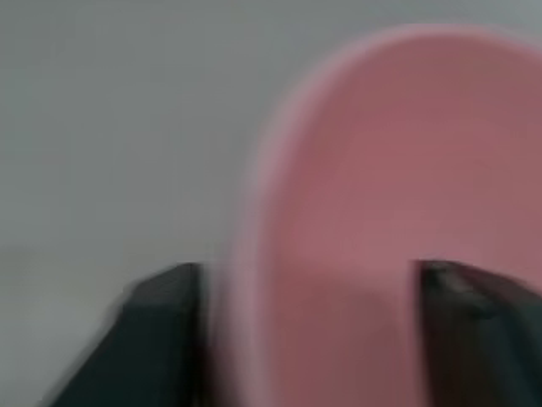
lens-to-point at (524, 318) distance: 3 inches
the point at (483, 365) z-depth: 3 inches
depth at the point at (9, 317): 5 inches
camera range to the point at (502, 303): 3 inches
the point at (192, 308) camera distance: 3 inches
